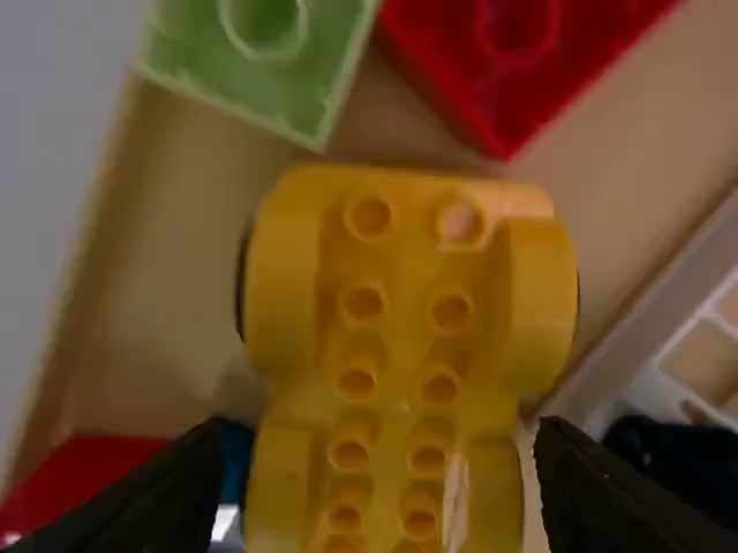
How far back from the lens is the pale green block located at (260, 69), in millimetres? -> 73
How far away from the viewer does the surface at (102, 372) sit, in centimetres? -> 11.3
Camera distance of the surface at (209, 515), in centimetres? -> 8.4
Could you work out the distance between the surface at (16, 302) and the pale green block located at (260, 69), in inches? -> 3.5
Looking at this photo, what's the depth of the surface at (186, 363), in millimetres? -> 113
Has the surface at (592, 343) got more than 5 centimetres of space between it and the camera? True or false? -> true
